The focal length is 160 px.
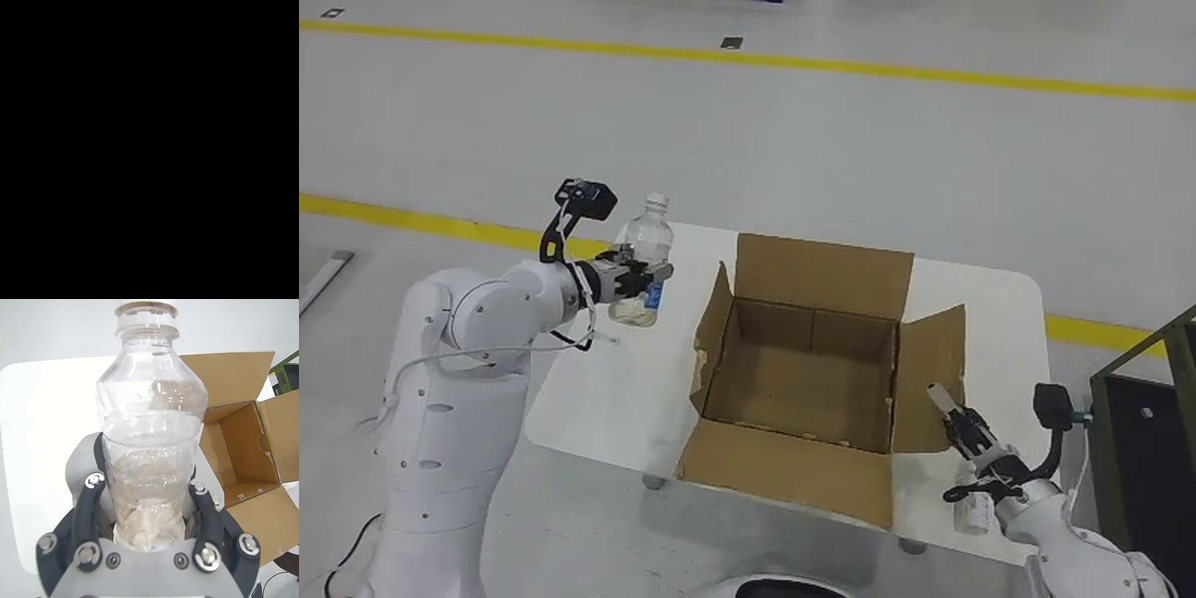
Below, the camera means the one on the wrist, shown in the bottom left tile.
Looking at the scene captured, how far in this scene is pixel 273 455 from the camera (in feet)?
1.323

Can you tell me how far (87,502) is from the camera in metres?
0.080

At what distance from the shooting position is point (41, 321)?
3.825 ft

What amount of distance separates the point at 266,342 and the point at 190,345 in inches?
41.05

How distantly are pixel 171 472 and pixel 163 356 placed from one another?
0.060m

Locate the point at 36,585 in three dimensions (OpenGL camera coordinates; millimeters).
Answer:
(-657, -792, -850)

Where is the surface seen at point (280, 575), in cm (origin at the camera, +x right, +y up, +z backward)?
(106.2, -102.9, -118.5)

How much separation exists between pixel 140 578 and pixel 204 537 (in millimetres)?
29

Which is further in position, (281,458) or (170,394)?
(281,458)

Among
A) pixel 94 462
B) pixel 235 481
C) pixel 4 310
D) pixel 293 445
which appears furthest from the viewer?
pixel 4 310

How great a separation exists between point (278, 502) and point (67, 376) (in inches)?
26.46

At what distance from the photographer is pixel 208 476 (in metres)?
0.105

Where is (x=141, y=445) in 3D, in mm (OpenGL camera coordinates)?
(-4, 2, -83)

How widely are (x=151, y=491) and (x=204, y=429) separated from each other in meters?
0.510

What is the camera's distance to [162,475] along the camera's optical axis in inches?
3.52

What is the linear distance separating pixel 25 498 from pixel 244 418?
64.5 centimetres

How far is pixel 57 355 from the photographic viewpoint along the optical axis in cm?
112.8

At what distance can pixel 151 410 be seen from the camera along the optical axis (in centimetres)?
7.8

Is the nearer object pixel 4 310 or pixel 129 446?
pixel 129 446

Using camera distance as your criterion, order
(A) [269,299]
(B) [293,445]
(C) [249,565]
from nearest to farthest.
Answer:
(C) [249,565], (B) [293,445], (A) [269,299]

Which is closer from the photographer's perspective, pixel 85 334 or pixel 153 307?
pixel 153 307

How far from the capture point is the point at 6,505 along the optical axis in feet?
2.921

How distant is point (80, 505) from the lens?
7.8 centimetres
